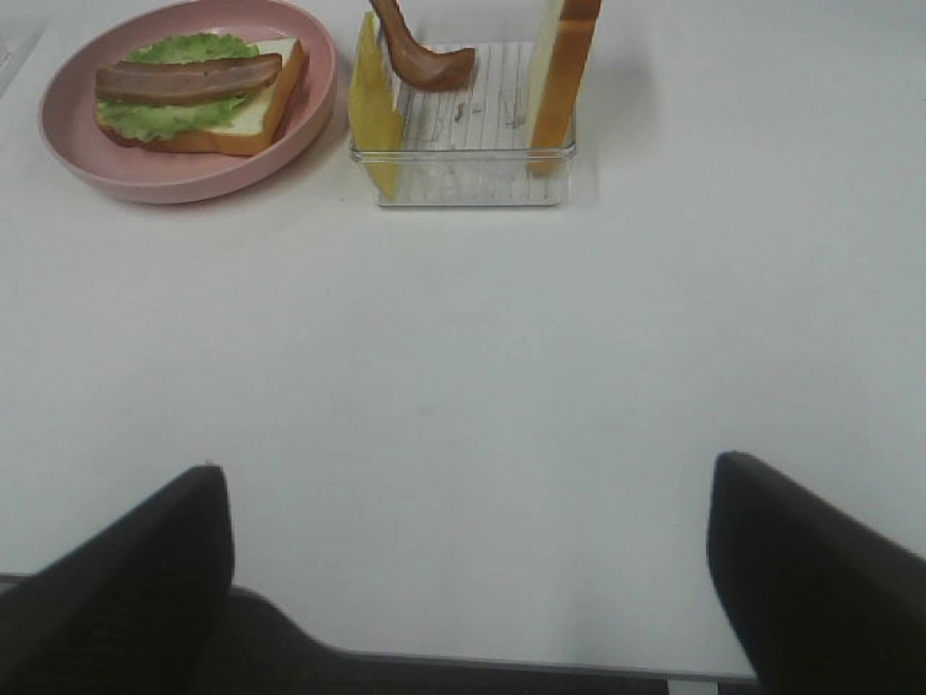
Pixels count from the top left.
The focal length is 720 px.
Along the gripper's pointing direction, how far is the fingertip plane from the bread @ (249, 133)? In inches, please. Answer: 15.0 in.
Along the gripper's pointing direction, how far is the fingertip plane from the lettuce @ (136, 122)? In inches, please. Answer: 15.7 in.
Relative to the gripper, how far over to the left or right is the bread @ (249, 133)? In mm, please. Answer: 129 mm to the left.
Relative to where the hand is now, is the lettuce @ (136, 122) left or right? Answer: My answer: left.
